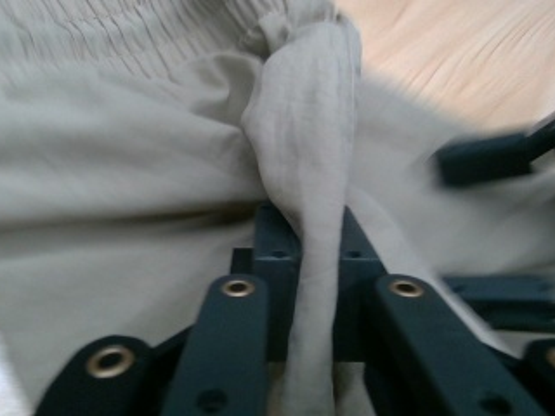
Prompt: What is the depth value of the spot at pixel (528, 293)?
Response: roughly 9.9 cm

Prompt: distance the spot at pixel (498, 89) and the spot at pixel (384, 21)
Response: roughly 8.2 cm

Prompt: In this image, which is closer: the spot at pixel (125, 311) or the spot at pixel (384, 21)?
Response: the spot at pixel (125, 311)

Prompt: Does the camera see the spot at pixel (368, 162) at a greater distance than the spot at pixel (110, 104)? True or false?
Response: true

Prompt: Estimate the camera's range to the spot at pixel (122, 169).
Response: roughly 14.1 cm

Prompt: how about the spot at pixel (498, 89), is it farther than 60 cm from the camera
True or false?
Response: false

